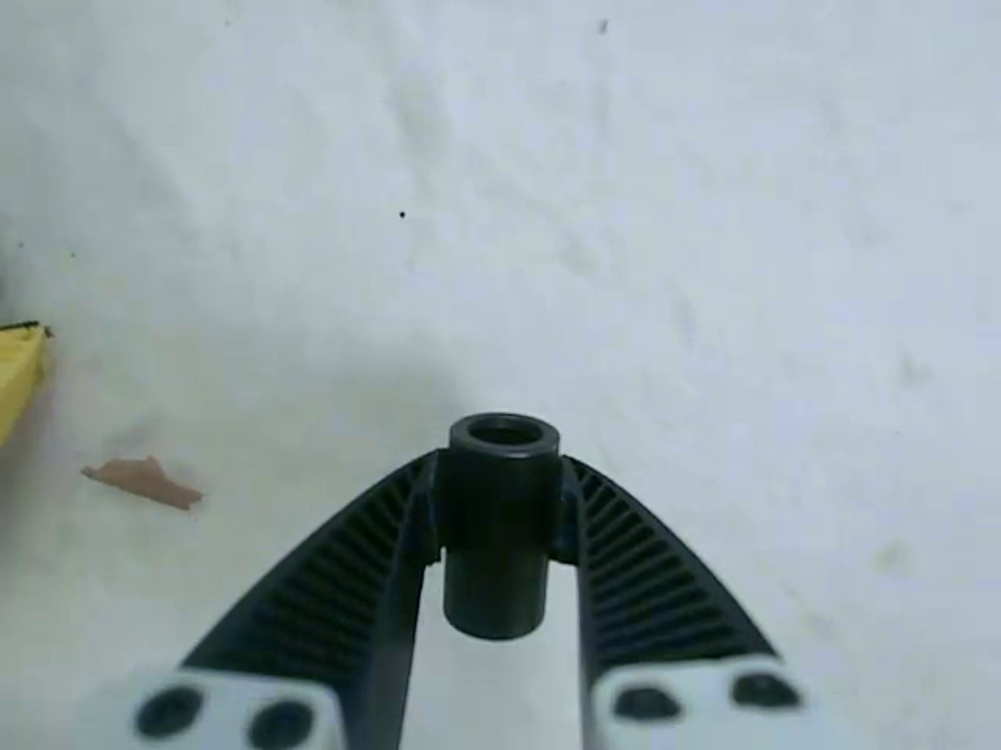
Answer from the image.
### With the camera turned upside down around its lens axis, which side of the small brown scrap at (141, 483) would the black sleeve at (501, 532) be on, right or left?
Left

### Suppose two grippers wait at opposite side edges of the image. Which one, left or right, has the shorter reach to the small brown scrap at (141, 483)?
Left

